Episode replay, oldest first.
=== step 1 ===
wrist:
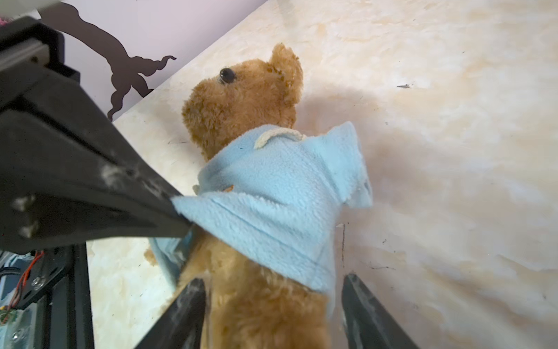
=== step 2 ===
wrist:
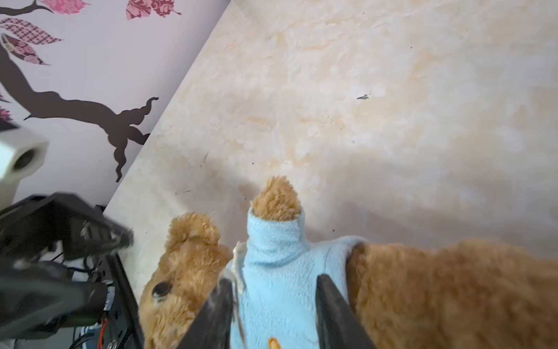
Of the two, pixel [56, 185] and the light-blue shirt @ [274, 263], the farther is pixel [56, 185].
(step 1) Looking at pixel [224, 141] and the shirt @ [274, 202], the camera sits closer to the shirt @ [274, 202].
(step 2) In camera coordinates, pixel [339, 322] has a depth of 7.2 cm.
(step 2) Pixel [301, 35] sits 40.6 cm from the camera.
